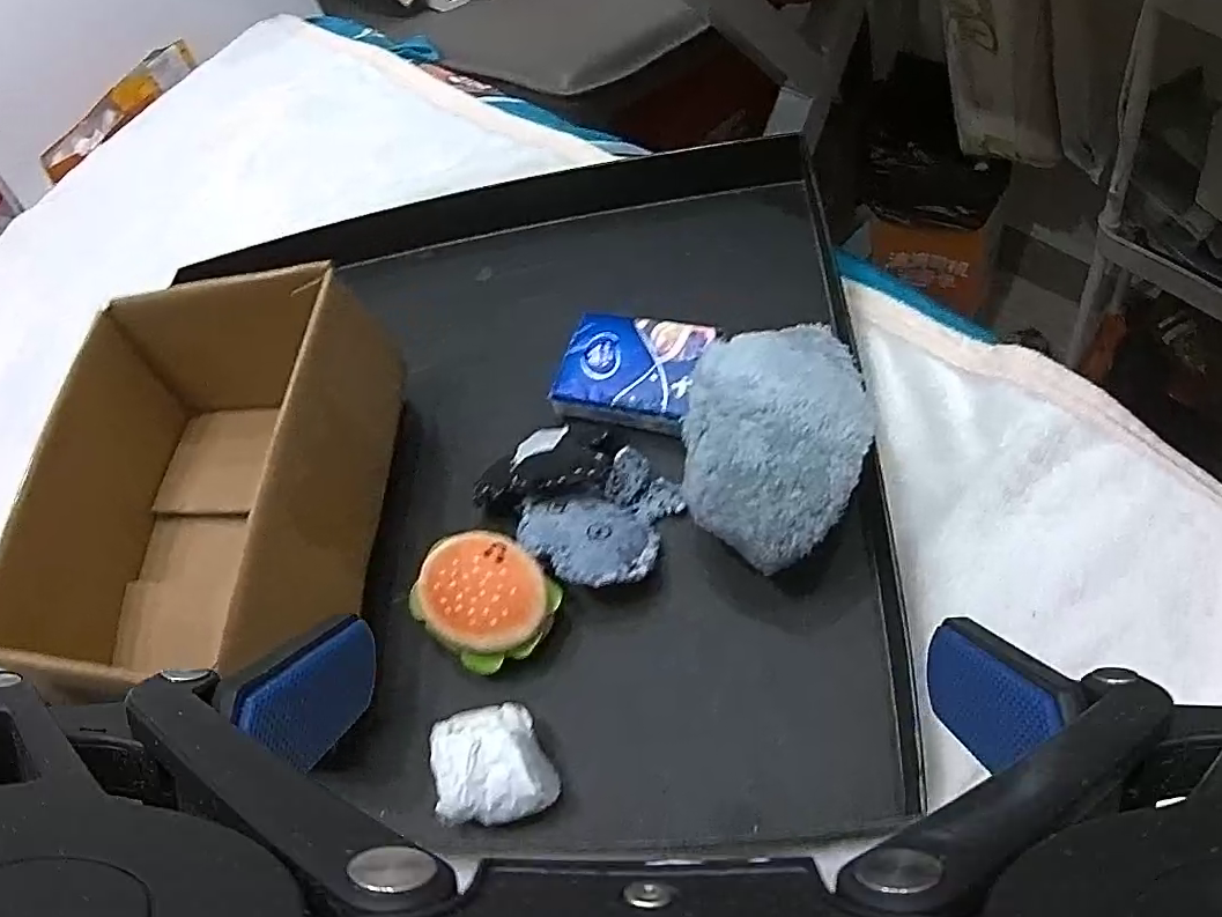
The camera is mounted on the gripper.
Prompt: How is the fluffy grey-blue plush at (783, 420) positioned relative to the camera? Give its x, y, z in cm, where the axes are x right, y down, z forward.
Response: (4.6, 0.1, 29.3)

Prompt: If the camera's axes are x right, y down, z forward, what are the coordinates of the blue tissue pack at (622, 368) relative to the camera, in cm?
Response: (-1.2, -2.2, 38.3)

